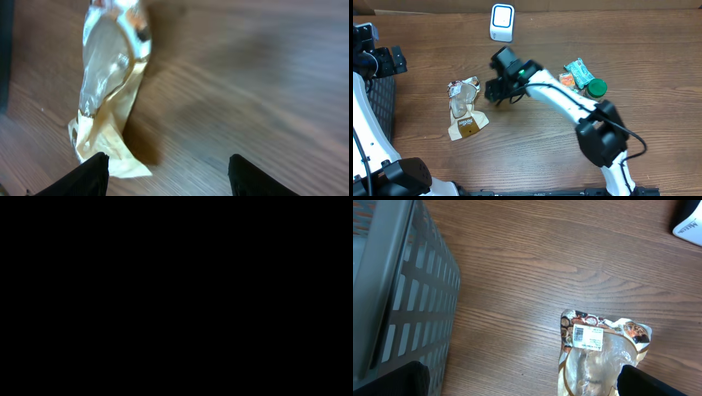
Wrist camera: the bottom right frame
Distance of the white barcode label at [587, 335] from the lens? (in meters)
About 0.339 m from the camera.

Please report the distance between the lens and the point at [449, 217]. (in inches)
It's about 15.3 in away.

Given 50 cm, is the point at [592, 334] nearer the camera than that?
Yes.

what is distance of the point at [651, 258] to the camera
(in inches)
About 15.6 in from the camera.

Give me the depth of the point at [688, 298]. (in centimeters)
About 39.1 cm.

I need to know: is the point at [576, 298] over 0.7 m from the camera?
No.

